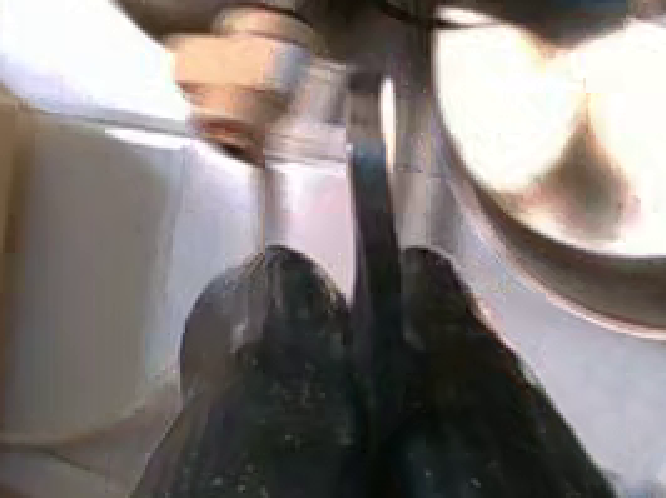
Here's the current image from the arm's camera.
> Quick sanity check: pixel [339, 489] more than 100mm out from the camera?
no
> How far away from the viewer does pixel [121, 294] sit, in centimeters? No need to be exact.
67cm
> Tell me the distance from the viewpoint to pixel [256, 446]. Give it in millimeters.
65mm
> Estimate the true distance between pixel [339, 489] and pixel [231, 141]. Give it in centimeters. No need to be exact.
34cm
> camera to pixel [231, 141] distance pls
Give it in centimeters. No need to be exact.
40cm
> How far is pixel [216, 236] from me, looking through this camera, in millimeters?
635mm
